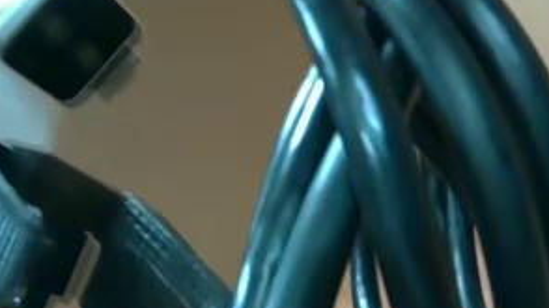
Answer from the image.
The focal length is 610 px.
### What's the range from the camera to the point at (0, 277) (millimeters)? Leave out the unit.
115

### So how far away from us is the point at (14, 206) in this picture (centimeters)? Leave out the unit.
11.9

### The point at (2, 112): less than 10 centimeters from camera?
Nope.

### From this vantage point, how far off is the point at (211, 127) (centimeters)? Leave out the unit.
96.5

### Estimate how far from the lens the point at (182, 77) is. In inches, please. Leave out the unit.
37.5

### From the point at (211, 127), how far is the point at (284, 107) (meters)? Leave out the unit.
0.127

